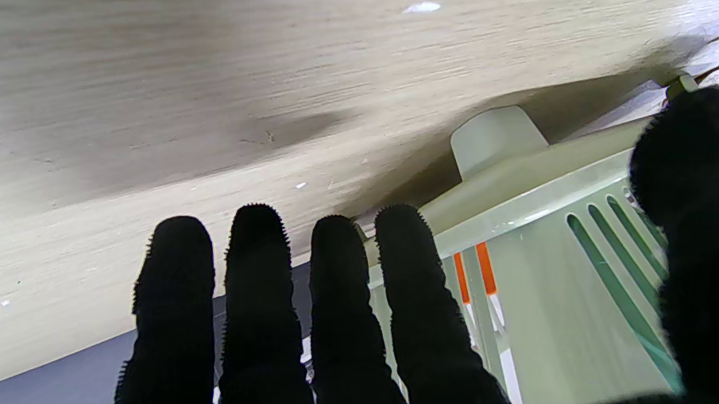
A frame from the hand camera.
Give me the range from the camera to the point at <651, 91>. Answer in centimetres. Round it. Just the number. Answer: 46
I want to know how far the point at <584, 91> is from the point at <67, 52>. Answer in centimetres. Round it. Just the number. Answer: 33
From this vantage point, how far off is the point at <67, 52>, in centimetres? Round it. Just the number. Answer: 8
